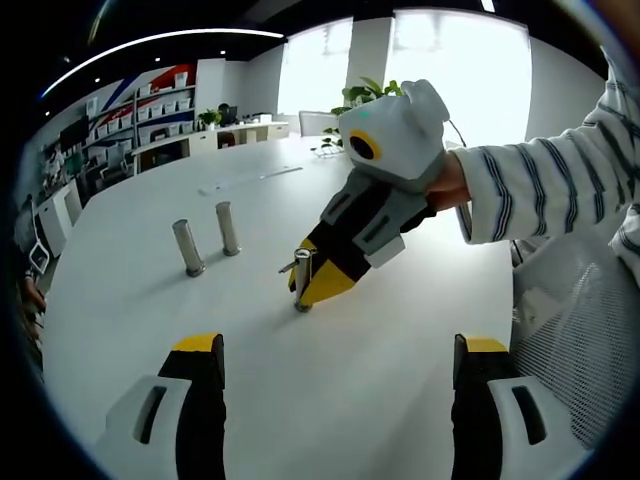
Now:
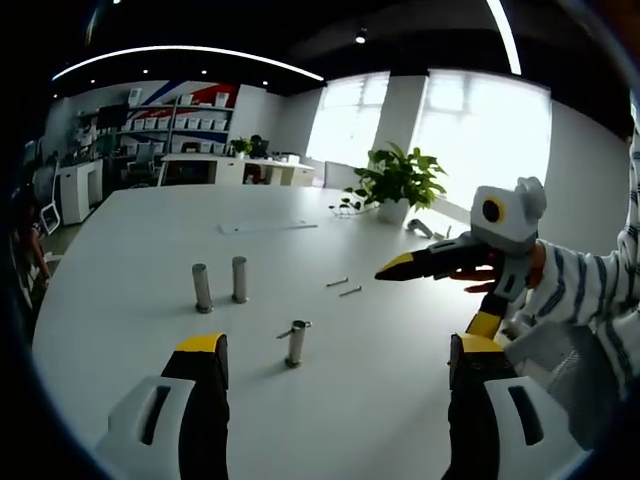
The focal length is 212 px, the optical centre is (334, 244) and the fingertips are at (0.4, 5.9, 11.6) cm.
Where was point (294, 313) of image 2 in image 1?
[294, 250]
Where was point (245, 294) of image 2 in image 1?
[236, 244]
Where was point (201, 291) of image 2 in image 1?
[188, 252]
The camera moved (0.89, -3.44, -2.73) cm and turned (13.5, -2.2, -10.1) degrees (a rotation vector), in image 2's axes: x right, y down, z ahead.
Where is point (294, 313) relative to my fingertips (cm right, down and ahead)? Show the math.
Match in image 1: (294, 250)
Lens distortion: too large to triangulate
Estimated depth: about 28.5 cm
Right of the camera: about -5.7 cm
Down from the camera: about 9.8 cm
Offset = (right, down, depth) - fingertips = (-5.7, 9.8, 28.5) - (0.4, 5.9, 11.6) = (-6.1, 3.9, 16.9) cm
Between the fingers? no
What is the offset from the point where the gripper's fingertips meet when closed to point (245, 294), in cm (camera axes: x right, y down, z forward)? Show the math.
Match in image 1: (236, 244)
Lens distortion: too large to triangulate
Estimated depth: about 27.5 cm
Right of the camera: about -12.6 cm
Down from the camera: about 7.1 cm
Offset = (right, down, depth) - fingertips = (-12.6, 7.1, 27.5) - (0.4, 5.9, 11.6) = (-13.0, 1.2, 15.9) cm
Between the fingers? no
